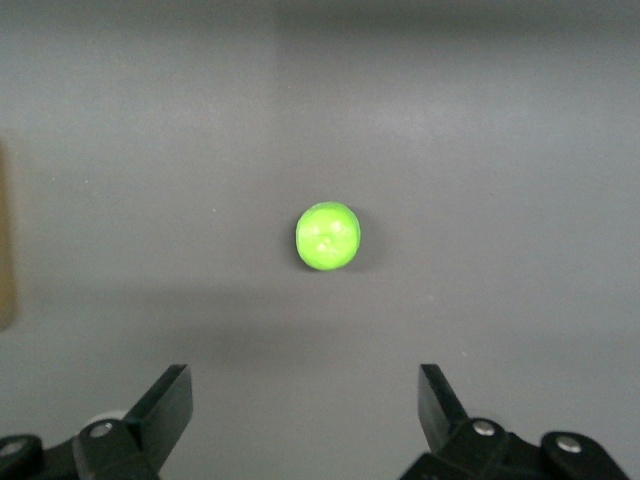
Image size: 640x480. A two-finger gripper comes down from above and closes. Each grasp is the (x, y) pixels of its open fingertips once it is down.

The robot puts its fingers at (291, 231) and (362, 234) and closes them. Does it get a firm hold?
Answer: Yes

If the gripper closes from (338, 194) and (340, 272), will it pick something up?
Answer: Yes

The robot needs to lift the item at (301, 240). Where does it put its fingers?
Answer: [[288, 228], [365, 241]]

